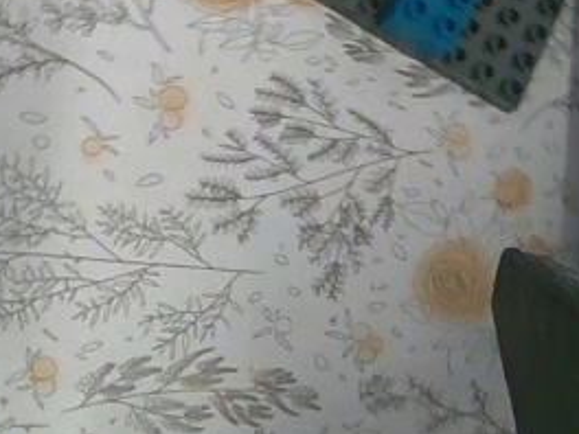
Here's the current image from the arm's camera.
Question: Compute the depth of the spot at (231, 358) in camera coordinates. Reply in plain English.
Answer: Its depth is about 0.422 metres.

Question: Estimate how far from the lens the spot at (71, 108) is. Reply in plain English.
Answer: The spot at (71, 108) sits about 0.412 metres away.

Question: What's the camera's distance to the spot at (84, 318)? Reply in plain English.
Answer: The spot at (84, 318) sits about 0.406 metres away.

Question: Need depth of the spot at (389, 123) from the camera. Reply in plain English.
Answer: It's about 0.451 metres away.

